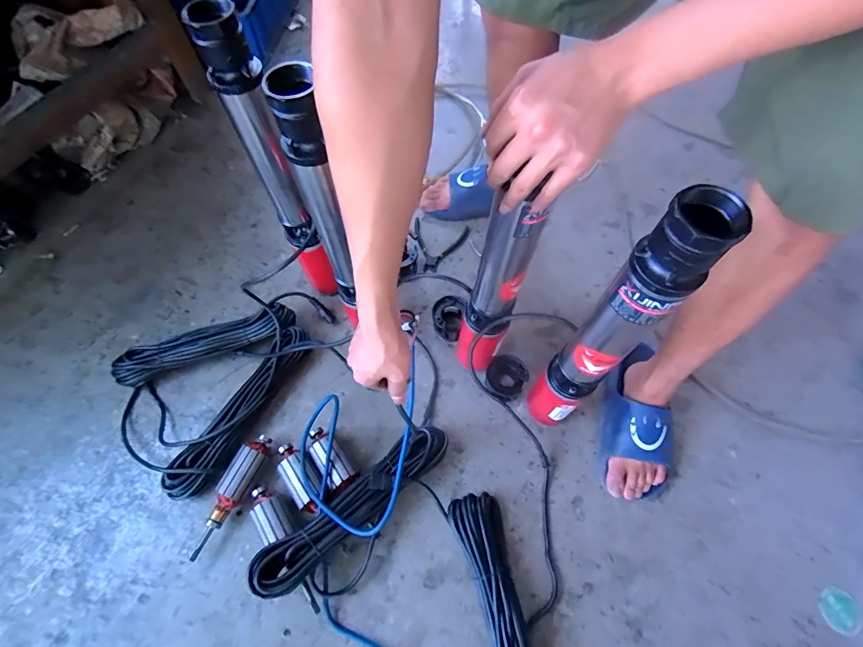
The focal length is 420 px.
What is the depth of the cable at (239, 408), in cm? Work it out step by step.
Edge pixels: (293, 310), (161, 486)
True size: about 41.6 cm
Size in pixels = sqrt((293 - 161)^2 + (486 - 310)^2) = 220 px
Distance from the camera = focal length * true size / size in pixels = 420 * 41.6 / 220 = 79.4 cm
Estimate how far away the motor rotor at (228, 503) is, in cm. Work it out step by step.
Edge pixels: (264, 435), (189, 559)
True size: about 24.3 cm
Size in pixels = sqrt((264 - 189)^2 + (559 - 435)^2) = 145 px
Distance from the camera = focal length * true size / size in pixels = 420 * 24.3 / 145 = 70.4 cm
